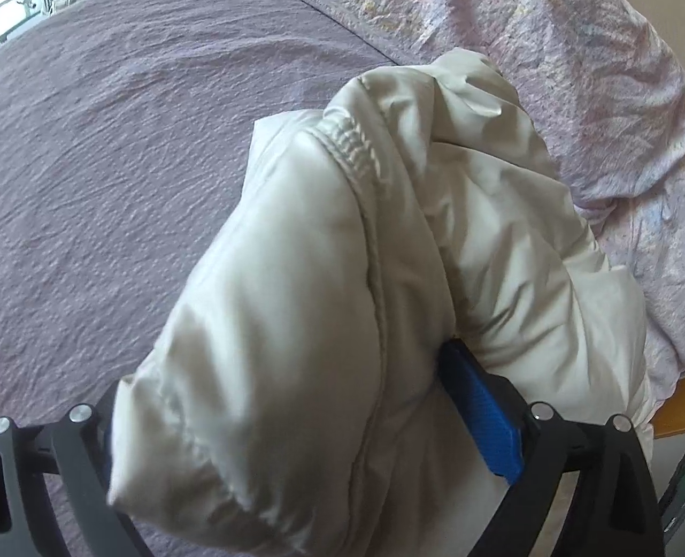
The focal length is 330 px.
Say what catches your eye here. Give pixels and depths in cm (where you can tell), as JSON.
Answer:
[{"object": "purple textured sheet", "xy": [72, 174], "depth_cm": 11.1}, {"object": "cream puffer jacket", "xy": [367, 281]}]

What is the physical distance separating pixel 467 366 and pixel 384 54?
0.28 metres

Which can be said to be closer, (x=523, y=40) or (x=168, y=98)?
(x=168, y=98)

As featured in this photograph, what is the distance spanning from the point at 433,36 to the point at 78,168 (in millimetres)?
311

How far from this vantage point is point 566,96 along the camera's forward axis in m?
0.23

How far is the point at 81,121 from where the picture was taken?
0.377ft

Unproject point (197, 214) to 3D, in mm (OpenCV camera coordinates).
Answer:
(-67, -29, 140)

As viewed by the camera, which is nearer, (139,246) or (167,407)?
(167,407)

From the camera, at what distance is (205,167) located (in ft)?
0.48

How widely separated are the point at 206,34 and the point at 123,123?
97 millimetres

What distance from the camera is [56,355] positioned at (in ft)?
0.32

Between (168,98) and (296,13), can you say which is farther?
(296,13)

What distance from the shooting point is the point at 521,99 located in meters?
0.26

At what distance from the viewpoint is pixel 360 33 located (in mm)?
242

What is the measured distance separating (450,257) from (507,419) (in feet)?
0.20

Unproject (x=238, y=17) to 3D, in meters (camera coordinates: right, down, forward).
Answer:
(-0.074, -0.197, 0.182)

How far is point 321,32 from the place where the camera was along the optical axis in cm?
22.1

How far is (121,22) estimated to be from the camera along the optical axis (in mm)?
133
